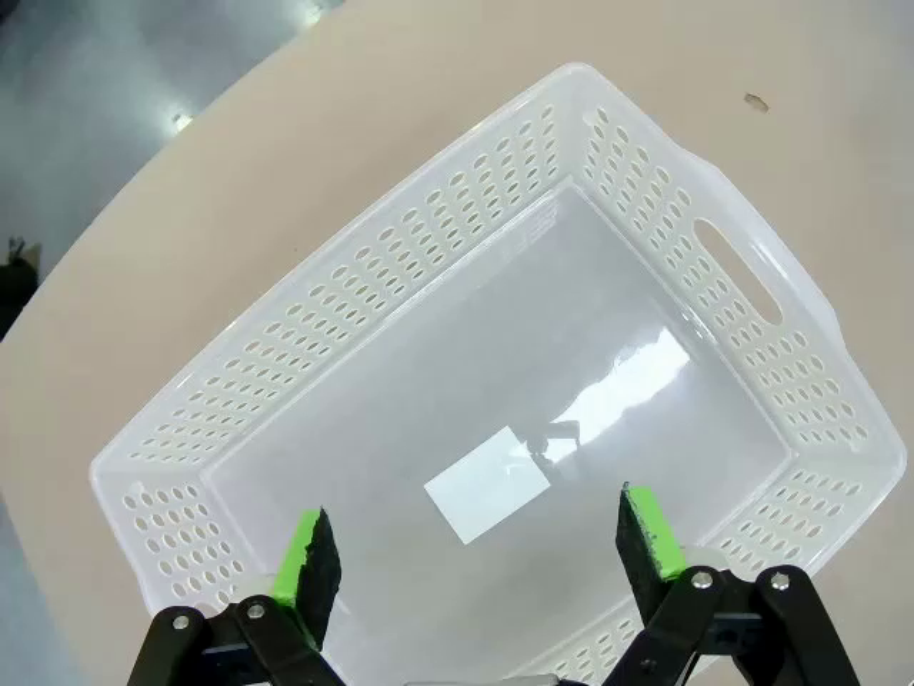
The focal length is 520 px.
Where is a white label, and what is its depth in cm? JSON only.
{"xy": [486, 485], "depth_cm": 24.6}
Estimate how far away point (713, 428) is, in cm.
24.2
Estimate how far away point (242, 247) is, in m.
0.274
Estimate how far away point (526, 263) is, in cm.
26.1
